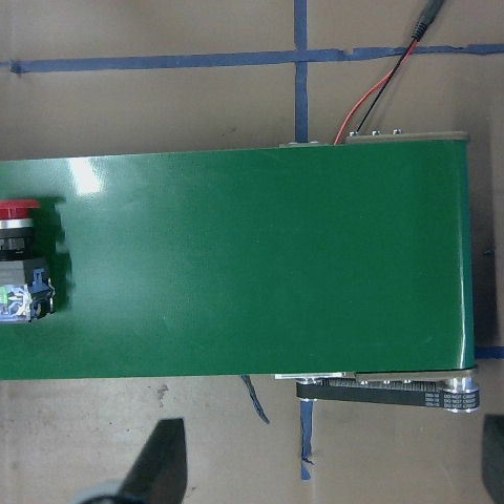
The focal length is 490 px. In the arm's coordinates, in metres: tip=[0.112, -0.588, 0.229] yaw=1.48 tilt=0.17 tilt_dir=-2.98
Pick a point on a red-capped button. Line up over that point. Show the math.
Red-capped button: at (12, 209)
Spot straight below the gripper: (325, 352)
Gap right in the picture ≈ -0.204 m
Gap up in the picture ≈ 0.098 m
Picture right, in the arm's axes = (cos(yaw), sin(yaw)) = (cos(1.48), sin(1.48)) = (0.091, 0.996)
Picture up, in the arm's axes = (-sin(yaw), cos(yaw)) = (-0.996, 0.091)
Move = gap right * picture right + gap up * picture up = -0.204 * (0.091, 0.996) + 0.098 * (-0.996, 0.091) = (-0.116, -0.194) m
Target = tip + move = (0.112, -0.588) + (-0.116, -0.194) = (-0.004, -0.782) m
Length of the move = sqrt((-0.116)^2 + (-0.194)^2) = 0.226 m
Lined up to begin with (within 0.02 m)? 0.226 >= 0.02, so no
